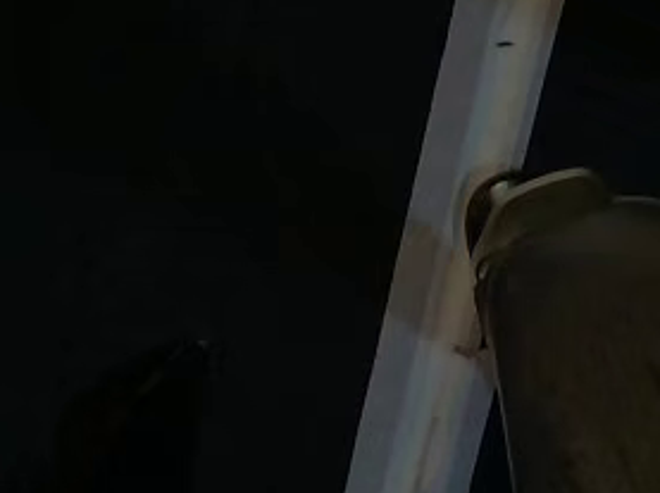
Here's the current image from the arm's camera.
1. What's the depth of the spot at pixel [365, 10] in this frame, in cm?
It's roughly 54.0 centimeters from the lens.
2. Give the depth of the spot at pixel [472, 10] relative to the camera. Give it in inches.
21.0 inches, roughly.
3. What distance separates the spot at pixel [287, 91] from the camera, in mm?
It's 547 millimeters away.
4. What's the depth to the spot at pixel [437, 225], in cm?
54.9 centimeters.
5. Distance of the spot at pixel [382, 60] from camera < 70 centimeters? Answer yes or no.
yes
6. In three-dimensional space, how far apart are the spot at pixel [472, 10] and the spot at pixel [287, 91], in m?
Best guess: 0.112 meters.
